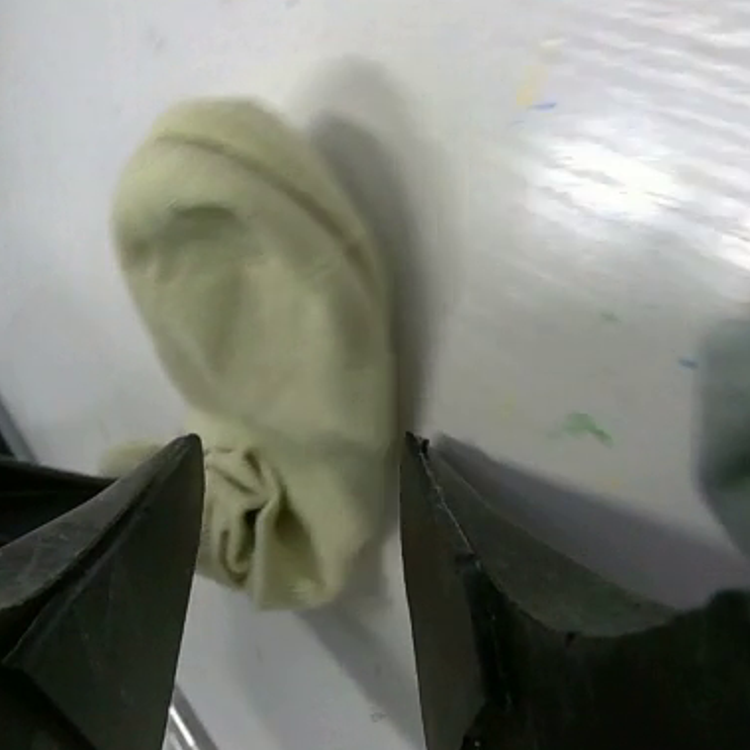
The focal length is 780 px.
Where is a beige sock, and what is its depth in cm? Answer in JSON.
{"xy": [252, 266], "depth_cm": 15.1}
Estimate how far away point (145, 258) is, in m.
0.160
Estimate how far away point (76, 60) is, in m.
0.241
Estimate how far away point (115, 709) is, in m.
0.092
